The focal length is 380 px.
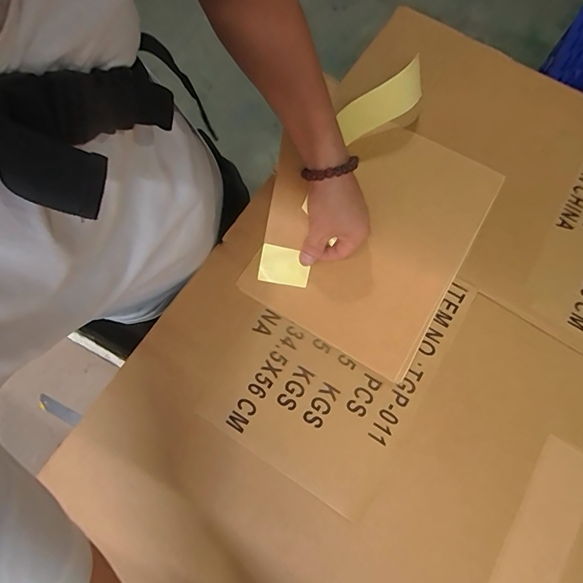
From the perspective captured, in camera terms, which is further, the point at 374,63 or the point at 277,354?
the point at 374,63

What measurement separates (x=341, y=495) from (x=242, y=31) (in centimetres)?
44.9

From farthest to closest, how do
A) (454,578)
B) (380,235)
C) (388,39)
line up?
(388,39), (380,235), (454,578)

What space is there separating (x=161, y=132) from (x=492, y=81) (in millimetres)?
484

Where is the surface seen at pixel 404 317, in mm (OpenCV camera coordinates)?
(130, 30, 440)

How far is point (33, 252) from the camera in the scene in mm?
201

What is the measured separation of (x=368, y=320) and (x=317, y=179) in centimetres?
16.9

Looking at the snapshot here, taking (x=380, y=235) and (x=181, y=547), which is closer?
(x=181, y=547)

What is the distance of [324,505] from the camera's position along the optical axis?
37.8 cm

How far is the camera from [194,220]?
387mm

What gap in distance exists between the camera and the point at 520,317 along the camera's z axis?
440 millimetres

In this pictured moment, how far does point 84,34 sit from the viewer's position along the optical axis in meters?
0.210

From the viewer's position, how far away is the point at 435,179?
490 mm

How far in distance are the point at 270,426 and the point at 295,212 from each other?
9.29 inches

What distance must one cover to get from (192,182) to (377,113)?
267 mm

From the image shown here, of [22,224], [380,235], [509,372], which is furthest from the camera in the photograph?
[380,235]

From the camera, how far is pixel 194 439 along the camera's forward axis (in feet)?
1.311

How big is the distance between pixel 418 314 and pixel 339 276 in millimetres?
100

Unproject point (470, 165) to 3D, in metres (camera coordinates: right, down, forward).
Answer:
(0.231, -0.163, 0.493)

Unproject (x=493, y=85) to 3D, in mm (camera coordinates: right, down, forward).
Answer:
(289, -295, 547)

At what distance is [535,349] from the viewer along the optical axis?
1.404 feet

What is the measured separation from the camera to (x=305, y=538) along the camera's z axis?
369mm
